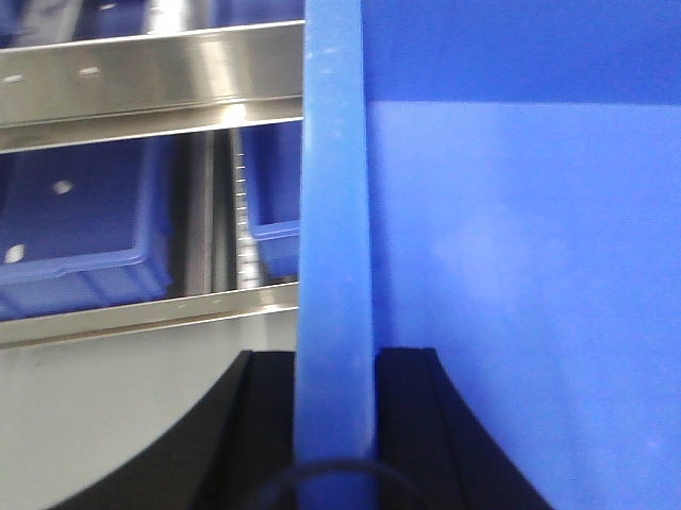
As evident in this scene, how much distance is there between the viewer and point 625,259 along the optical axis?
29.8 centimetres

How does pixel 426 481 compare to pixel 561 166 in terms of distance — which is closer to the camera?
pixel 426 481

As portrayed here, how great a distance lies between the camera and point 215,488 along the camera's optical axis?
0.074 meters

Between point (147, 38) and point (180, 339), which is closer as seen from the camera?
point (147, 38)

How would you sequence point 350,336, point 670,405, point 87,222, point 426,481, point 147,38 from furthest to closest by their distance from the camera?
point 87,222 → point 147,38 → point 670,405 → point 350,336 → point 426,481

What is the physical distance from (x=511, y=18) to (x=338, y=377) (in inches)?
10.53

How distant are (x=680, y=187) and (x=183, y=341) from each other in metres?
0.930

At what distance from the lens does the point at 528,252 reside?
0.295m

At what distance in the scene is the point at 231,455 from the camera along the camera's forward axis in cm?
8.4

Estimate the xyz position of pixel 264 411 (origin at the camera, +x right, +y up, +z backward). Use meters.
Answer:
(-0.011, -0.032, -0.094)

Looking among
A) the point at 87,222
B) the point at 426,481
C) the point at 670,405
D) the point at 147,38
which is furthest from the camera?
the point at 87,222

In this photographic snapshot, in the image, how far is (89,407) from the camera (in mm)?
1004

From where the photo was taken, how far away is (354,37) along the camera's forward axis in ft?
0.462

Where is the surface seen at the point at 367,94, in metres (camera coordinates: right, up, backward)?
(0.022, 0.079, -0.301)

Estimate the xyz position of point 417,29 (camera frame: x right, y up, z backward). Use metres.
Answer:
(0.048, 0.108, -0.282)

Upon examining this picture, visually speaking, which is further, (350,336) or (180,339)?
(180,339)

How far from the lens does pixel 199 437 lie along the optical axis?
8.1cm

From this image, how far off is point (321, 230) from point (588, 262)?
24.0 centimetres

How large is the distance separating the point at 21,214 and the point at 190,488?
984 mm

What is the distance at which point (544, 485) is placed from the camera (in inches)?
9.36

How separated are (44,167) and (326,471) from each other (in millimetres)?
1062

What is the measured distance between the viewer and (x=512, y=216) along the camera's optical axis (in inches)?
11.85

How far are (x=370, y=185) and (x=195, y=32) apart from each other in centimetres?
20.6
